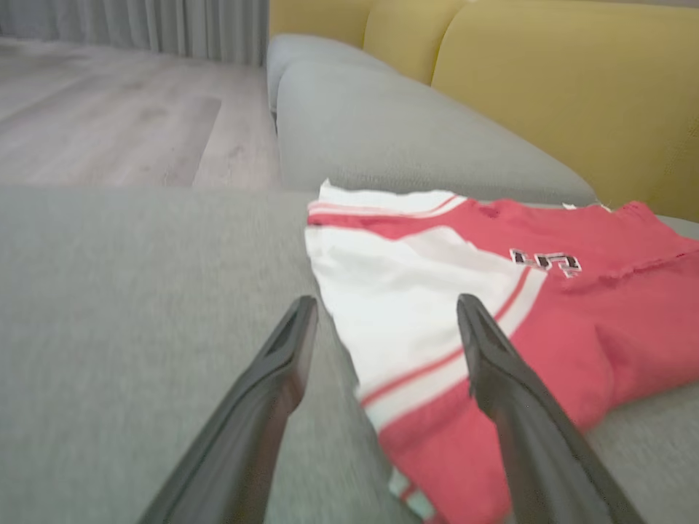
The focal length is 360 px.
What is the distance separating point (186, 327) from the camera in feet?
0.556

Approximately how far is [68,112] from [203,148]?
0.626m

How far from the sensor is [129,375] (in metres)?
0.146

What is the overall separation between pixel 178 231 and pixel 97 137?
141.5 cm

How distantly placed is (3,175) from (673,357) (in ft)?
4.692

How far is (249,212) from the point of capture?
274 millimetres

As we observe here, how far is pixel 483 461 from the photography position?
0.391ft

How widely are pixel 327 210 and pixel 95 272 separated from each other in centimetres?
14.3

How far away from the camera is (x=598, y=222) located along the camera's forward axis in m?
0.343

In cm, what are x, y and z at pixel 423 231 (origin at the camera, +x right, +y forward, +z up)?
(5.5, 26.1, 2.3)

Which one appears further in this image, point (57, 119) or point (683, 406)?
point (57, 119)

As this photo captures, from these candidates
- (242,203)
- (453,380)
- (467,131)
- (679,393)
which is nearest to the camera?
(453,380)

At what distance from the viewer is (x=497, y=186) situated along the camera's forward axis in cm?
55.6

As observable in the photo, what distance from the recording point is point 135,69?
7.718 ft

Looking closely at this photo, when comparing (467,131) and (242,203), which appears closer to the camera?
(242,203)

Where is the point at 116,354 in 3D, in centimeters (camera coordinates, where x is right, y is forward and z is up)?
(-9.6, 15.3, -3.9)

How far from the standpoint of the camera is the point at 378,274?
20.9 centimetres

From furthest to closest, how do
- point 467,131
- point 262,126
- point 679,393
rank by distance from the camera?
point 262,126, point 467,131, point 679,393

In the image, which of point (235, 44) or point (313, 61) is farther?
point (235, 44)

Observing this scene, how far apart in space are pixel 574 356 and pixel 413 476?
4.02 inches

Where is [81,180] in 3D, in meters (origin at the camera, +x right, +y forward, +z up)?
(-0.754, 1.066, 0.231)

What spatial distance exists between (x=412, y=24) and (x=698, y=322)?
5.995ft

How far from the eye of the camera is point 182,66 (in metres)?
2.664
